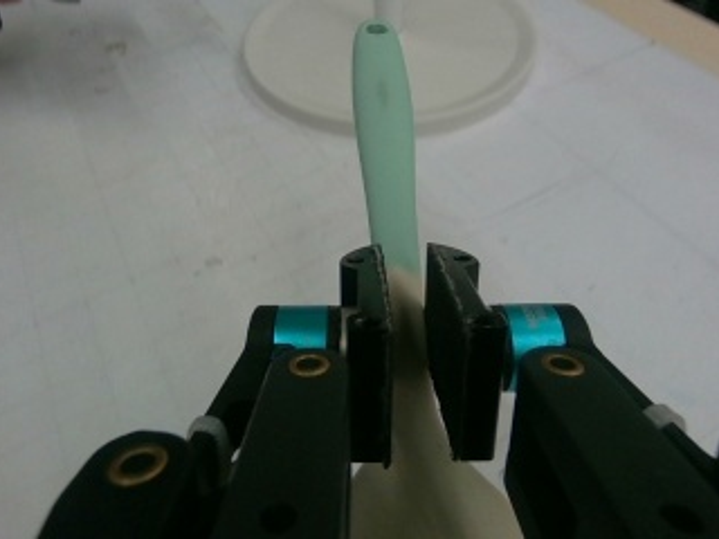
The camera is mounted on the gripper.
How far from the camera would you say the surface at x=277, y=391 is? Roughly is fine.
The surface at x=277, y=391 sits about 0.06 metres away.
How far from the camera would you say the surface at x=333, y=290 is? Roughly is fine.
The surface at x=333, y=290 sits about 0.24 metres away.
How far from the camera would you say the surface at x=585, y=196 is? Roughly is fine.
The surface at x=585, y=196 sits about 0.27 metres away.
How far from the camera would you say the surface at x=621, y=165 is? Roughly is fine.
The surface at x=621, y=165 sits about 0.28 metres away.
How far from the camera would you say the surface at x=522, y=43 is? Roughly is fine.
The surface at x=522, y=43 sits about 0.34 metres away.
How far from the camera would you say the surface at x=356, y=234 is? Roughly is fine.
The surface at x=356, y=234 sits about 0.26 metres away.
